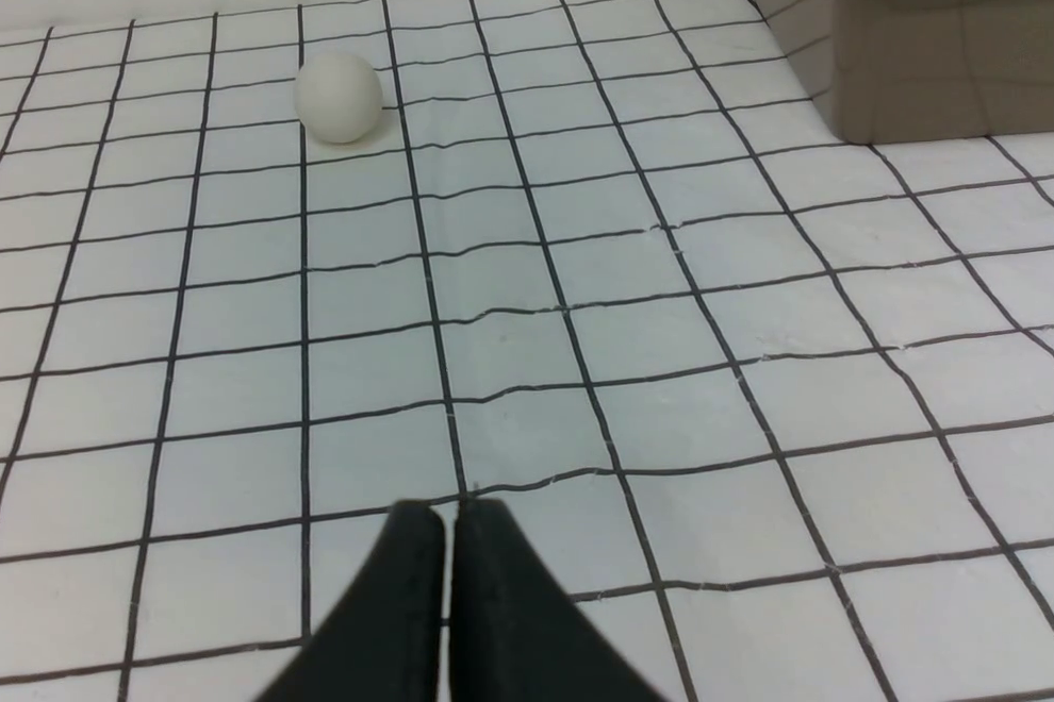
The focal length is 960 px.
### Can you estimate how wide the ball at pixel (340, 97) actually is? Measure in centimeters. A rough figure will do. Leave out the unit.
4

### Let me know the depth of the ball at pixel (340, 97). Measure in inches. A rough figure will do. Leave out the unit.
17

